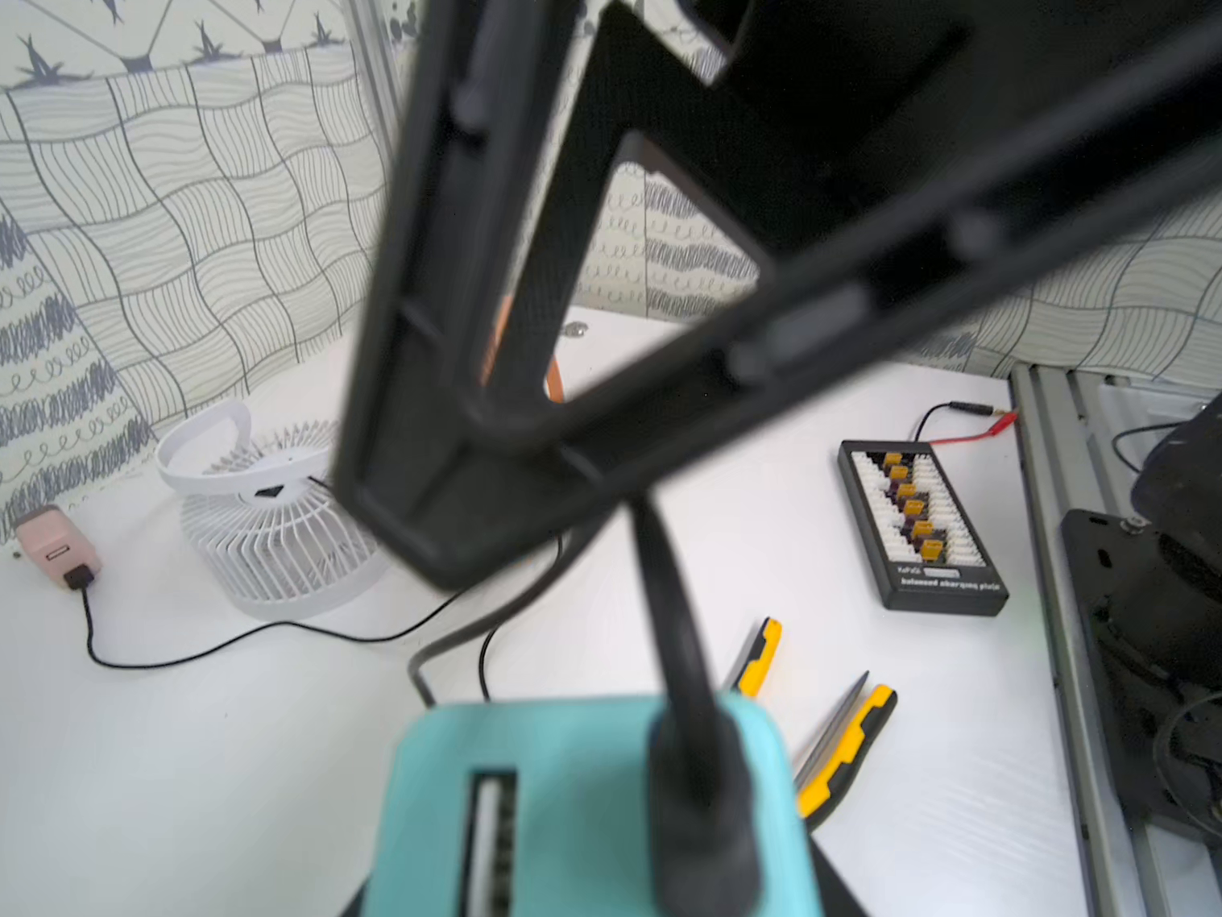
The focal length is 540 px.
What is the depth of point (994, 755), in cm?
27.7
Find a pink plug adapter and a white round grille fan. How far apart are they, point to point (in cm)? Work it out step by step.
Pink plug adapter: pixel (55, 545), depth ≈ 37.7 cm
White round grille fan: pixel (292, 555), depth ≈ 34.5 cm
Gap in the image plane ≈ 18.4 cm
Depth gap = 37.7 - 34.5 = 3.2 cm
Straight-line distance = √(gap in the image plane² + depth gap²) = √(18.4² + 3.2²) = 18.7 cm
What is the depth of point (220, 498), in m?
0.354
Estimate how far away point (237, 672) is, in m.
0.336
